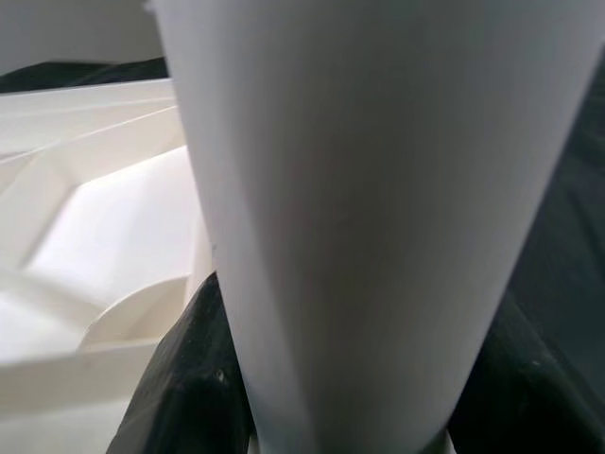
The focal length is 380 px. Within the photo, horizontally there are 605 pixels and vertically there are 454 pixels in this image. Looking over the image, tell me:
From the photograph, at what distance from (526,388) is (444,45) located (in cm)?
4.9

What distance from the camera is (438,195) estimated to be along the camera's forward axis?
5.1 centimetres

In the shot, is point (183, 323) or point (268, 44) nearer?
point (268, 44)

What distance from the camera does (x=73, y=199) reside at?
0.888 ft

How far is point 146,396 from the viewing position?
57mm

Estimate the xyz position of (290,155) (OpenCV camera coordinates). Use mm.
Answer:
(-1, -9, 49)

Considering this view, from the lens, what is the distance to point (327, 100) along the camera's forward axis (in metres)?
0.046

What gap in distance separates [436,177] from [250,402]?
46 millimetres

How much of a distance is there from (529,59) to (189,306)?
0.062 m

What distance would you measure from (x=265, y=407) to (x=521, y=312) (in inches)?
1.73

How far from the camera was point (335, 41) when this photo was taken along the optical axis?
42mm

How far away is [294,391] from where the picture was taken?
57 millimetres

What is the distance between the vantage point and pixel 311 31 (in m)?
0.042

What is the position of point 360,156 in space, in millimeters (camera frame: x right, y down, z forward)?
(7, -8, 49)

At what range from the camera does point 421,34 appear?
42 millimetres

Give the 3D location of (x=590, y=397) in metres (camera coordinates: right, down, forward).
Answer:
(0.040, 0.024, 0.053)

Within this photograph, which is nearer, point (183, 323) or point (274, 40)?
point (274, 40)

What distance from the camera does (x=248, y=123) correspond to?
1.92 inches

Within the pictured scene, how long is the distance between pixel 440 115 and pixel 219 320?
1.78 inches

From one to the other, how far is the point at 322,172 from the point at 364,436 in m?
0.040
